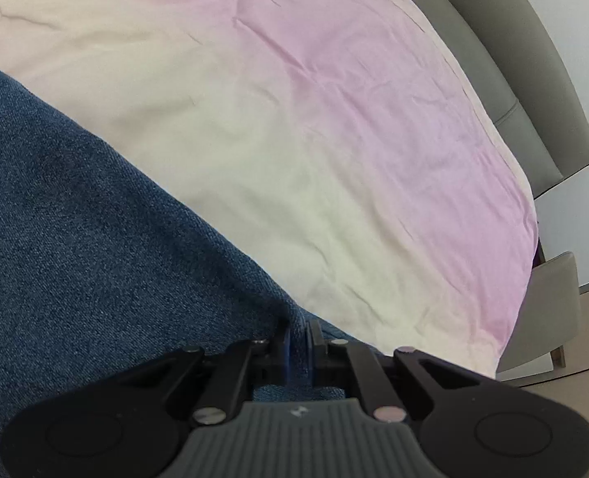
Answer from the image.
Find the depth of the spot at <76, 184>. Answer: about 4.4 in
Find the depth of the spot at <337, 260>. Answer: about 9.5 in
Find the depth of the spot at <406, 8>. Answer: about 17.2 in
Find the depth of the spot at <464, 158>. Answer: about 17.0 in
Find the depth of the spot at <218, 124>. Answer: about 8.1 in
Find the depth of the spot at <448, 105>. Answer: about 17.1 in
